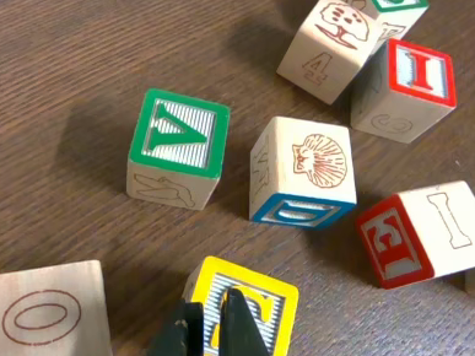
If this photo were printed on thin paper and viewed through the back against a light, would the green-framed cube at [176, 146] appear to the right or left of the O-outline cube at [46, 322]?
Left
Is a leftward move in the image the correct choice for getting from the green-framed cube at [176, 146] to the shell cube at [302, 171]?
No
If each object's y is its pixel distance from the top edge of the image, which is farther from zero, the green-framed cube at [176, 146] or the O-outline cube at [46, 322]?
The O-outline cube
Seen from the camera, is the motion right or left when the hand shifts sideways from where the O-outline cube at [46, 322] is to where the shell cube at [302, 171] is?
Right
